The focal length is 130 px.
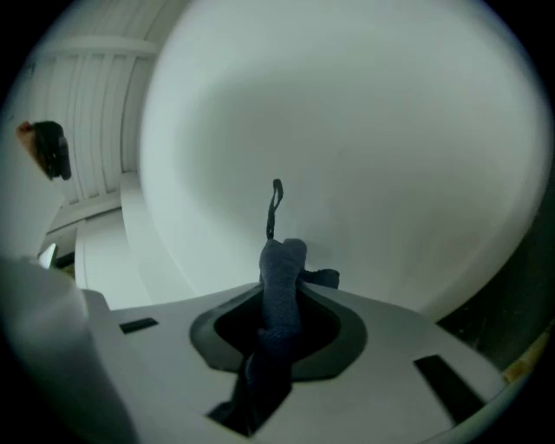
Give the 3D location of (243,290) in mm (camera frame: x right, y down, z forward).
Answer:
(-26, 50, 86)

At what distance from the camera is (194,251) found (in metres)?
0.346

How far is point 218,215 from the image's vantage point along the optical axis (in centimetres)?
21.2

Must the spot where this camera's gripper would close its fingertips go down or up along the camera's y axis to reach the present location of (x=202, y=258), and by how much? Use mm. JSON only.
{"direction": "down", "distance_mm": 55}

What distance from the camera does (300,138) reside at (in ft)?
0.352

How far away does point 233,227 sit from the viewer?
199mm

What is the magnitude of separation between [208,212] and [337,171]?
223 mm

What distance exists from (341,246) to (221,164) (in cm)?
18.6

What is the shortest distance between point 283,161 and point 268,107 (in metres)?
0.061

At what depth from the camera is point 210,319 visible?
49 millimetres

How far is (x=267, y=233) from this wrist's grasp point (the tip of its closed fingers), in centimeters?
6.8

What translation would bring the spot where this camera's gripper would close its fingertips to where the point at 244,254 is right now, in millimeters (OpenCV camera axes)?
(-48, 3, 98)

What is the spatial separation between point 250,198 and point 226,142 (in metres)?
0.084

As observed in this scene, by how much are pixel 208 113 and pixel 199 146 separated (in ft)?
0.197

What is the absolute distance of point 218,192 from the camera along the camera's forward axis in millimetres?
194

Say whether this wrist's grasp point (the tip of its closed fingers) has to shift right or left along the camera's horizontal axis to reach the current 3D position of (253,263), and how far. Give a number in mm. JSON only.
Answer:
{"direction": "left", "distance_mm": 33}

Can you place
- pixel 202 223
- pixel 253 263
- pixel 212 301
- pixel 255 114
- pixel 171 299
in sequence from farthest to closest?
pixel 171 299 > pixel 202 223 > pixel 253 263 > pixel 255 114 > pixel 212 301

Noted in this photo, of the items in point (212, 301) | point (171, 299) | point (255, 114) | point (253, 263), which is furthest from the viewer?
point (171, 299)

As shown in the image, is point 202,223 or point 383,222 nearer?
point 383,222

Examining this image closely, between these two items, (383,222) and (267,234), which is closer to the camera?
(383,222)

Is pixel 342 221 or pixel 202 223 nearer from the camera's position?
pixel 342 221

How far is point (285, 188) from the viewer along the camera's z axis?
0.132 m

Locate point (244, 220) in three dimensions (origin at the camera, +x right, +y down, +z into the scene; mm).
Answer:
(-47, 1, 179)

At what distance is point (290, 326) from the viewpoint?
69 mm

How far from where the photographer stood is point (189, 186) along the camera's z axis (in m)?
0.245

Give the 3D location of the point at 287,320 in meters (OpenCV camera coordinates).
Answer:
(0.006, 0.064, 0.071)

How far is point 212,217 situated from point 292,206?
0.163m
